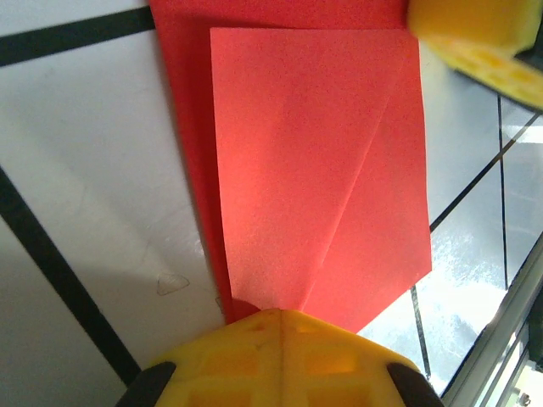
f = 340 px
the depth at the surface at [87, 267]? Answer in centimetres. 6.2 centimetres
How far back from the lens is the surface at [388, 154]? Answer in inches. 4.5 inches
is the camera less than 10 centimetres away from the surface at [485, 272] no
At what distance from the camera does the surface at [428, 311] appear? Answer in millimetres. 153 millimetres
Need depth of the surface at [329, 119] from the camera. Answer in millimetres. 93 millimetres
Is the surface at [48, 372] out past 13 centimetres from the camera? no
